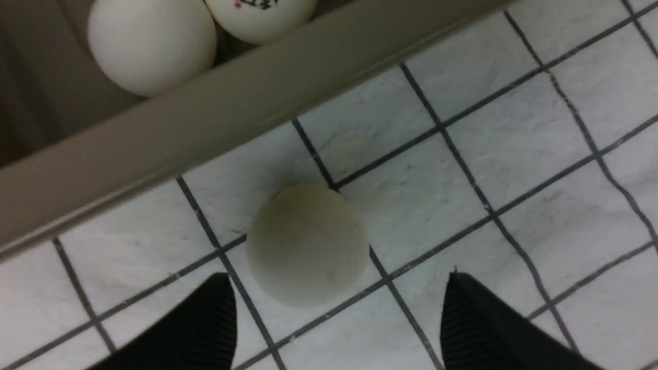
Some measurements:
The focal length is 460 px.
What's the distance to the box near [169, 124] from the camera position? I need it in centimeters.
around 8.2 cm
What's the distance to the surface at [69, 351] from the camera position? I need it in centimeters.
around 15.8 cm
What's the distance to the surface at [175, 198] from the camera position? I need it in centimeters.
around 16.8 cm
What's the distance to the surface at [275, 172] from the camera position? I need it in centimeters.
around 17.2 cm
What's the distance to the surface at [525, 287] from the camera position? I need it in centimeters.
around 17.2 cm
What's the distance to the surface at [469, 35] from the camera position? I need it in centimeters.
around 18.6 cm
